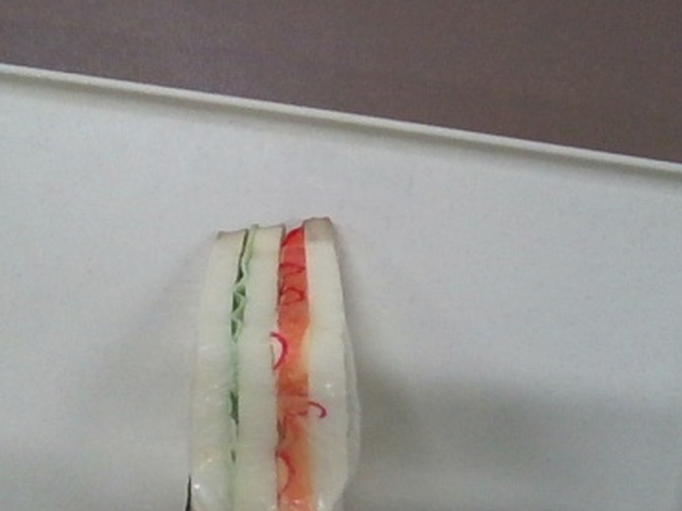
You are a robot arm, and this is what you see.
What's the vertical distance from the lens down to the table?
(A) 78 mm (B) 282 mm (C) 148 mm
(B) 282 mm
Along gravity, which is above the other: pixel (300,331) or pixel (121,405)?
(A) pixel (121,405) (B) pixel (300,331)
(B) pixel (300,331)
